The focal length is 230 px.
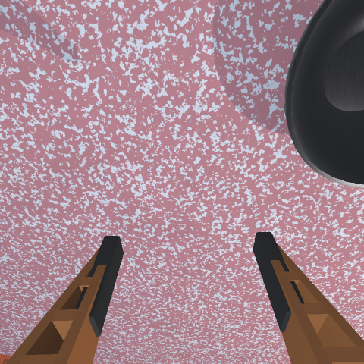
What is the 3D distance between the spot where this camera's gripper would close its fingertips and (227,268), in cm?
22.8

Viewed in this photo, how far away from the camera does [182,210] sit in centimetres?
25.6

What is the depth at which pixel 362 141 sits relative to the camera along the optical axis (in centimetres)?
18.7

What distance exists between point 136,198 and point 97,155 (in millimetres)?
60

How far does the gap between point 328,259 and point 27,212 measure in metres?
0.37

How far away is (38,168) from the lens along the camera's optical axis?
241 mm

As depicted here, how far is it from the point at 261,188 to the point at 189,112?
0.351 feet

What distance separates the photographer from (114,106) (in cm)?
20.3

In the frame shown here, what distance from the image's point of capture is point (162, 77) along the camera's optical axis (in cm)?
18.9

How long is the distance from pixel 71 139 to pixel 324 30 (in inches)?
8.77

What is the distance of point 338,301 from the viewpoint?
1.043 ft

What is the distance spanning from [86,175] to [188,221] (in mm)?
121

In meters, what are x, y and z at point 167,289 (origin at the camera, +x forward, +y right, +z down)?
(0.328, -0.021, 0.153)

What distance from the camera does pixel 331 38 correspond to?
0.16m

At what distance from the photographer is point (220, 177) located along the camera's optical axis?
23.1cm

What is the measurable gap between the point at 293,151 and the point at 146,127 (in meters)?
0.14

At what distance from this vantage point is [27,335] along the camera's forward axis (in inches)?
16.59

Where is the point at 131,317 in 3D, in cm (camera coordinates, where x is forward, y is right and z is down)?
(37.0, -8.1, 21.7)

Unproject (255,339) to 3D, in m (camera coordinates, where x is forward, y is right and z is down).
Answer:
(0.381, 0.123, 0.263)
